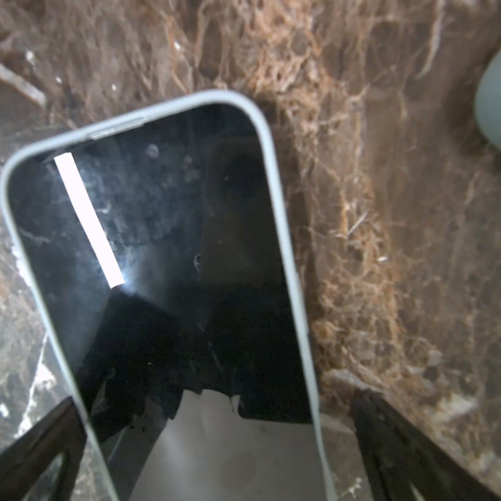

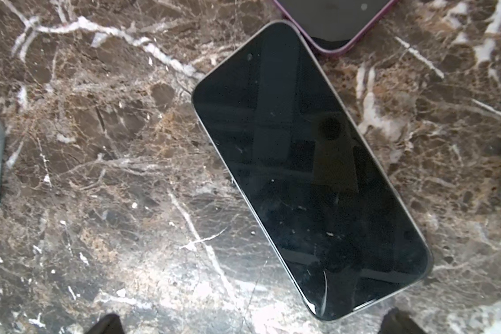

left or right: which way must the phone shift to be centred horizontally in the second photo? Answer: Left.
